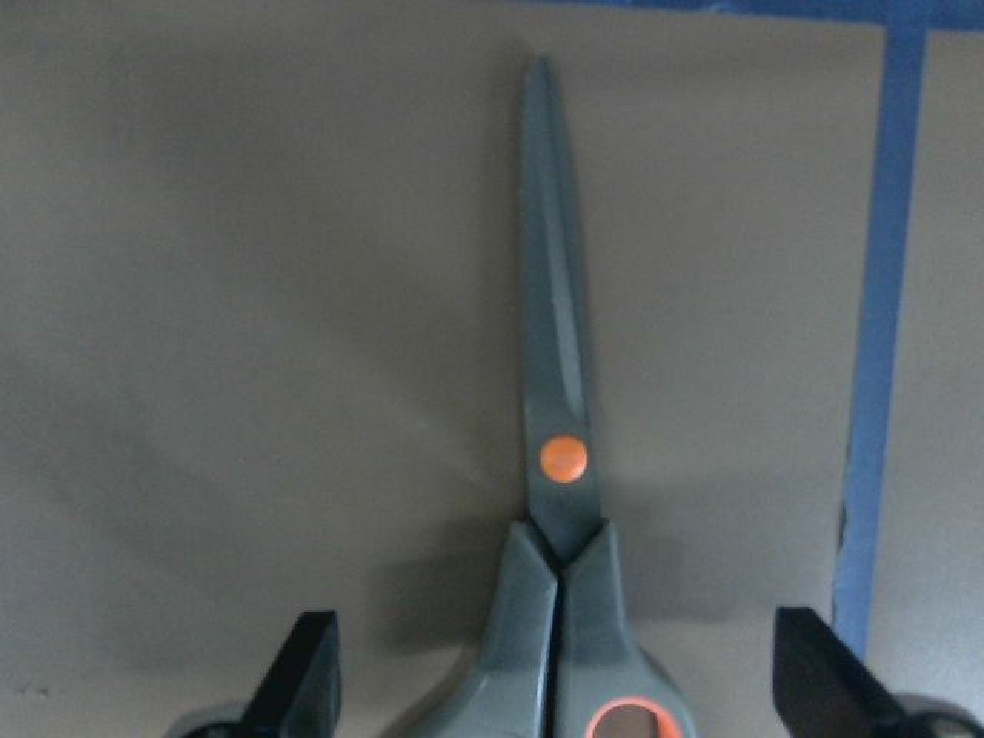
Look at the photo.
**Question:** Estimate how far from the lens the scissors near (558, 668) is. (in centimeters) Number only.
**Answer:** 15.9

**Question:** From the fingertips, how would one move along the gripper's axes to arrive at the blade near (565, 514), in centimeters?
**Answer:** 0.3 to the right; 2.6 up; 0.1 back

**Question:** What is the two-direction offset between the gripper axis and the scissors near (558, 668), in centimeters?
**Answer:** 0.2 to the right; 0.9 down

